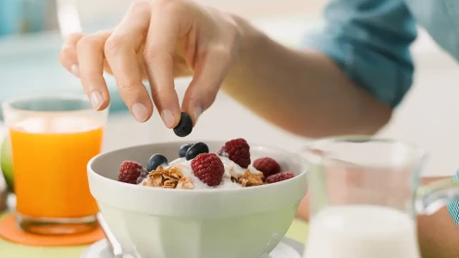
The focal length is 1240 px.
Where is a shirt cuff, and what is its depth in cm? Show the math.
Position in the image: (365, 63)
Endpoints: (308, 32), (410, 86)
Span in pixels = sqrt((410 - 308)**2 + (86 - 32)**2) = 115 px
Real span ~ 11.3 cm
Depth = focal length * real span / span in pixels = 1240 * 11.3 / 115 = 121.8 cm
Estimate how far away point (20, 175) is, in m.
0.932
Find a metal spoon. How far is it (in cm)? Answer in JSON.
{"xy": [113, 246], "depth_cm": 82.1}
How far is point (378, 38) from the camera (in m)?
1.211
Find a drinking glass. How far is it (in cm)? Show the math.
Position in the image: (53, 160)
Endpoints: (51, 95), (56, 232)
Span in pixels = sqrt((56 - 51)**2 + (232 - 95)**2) = 137 px
Real span ~ 10.2 cm
Depth = focal length * real span / span in pixels = 1240 * 10.2 / 137 = 92.3 cm
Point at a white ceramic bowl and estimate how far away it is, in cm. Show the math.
Position in the image: (195, 212)
Endpoints: (99, 204), (291, 217)
Span in pixels = sqrt((291 - 99)**2 + (217 - 204)**2) = 192 px
Real span ~ 11.8 cm
Depth = focal length * real span / span in pixels = 1240 * 11.8 / 192 = 76.2 cm
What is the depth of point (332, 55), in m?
1.212
